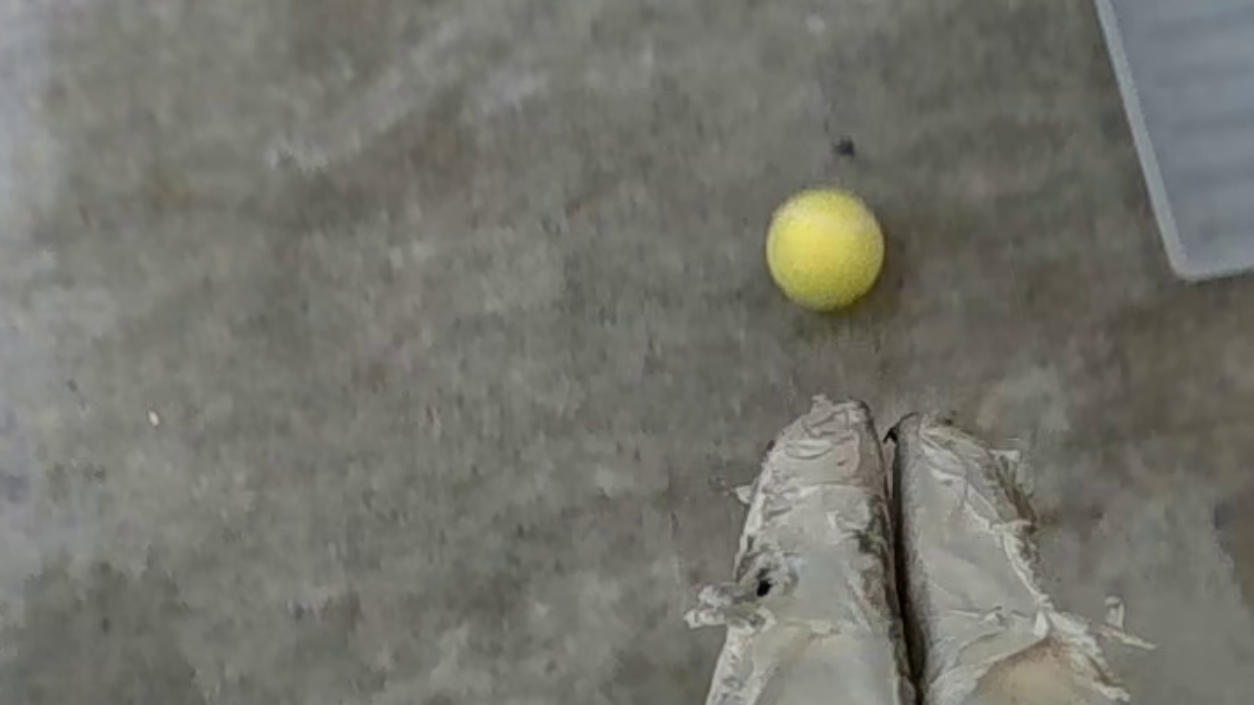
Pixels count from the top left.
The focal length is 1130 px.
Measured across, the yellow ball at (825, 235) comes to 7 cm.
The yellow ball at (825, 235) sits 63 cm from the camera.
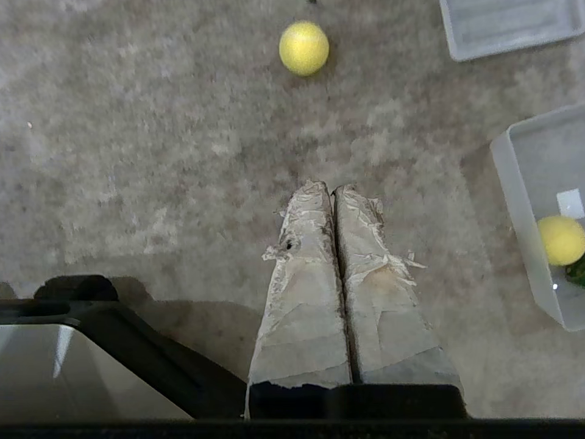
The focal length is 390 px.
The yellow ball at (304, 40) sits 50 cm from the camera.
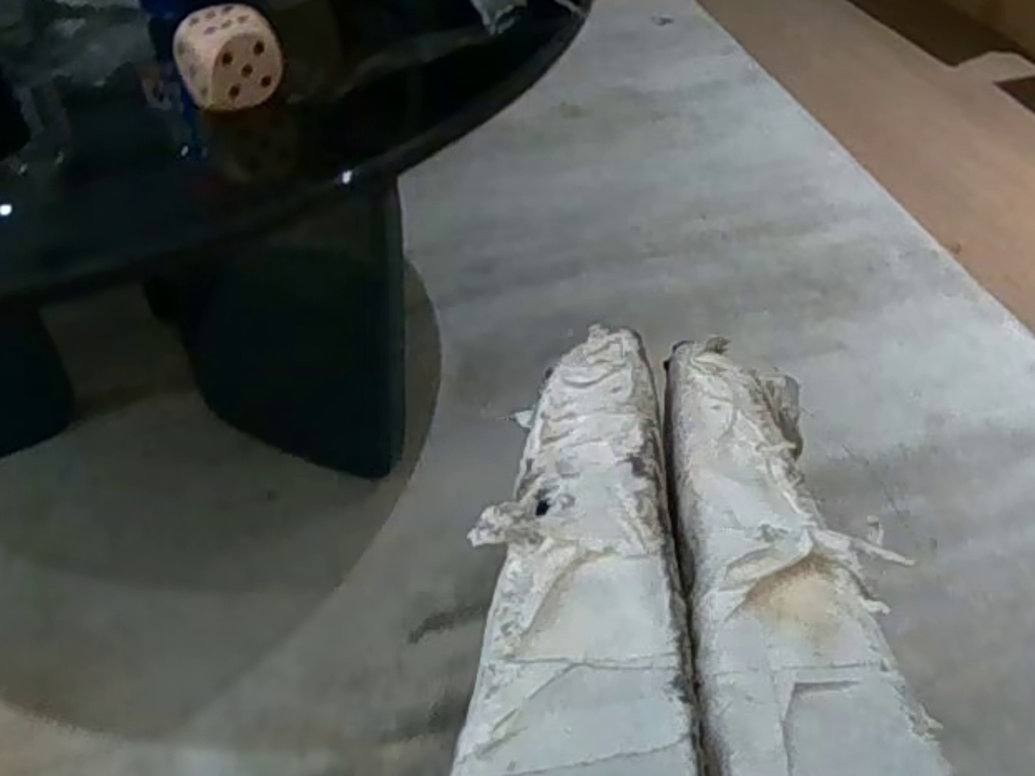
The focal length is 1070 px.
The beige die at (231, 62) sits 66 cm from the camera.
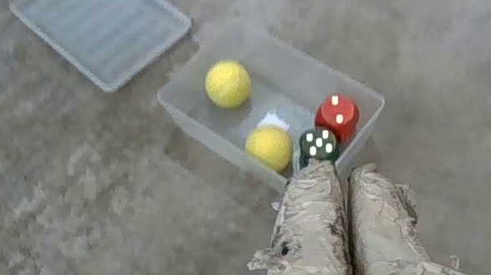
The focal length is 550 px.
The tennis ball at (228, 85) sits 78 cm from the camera.
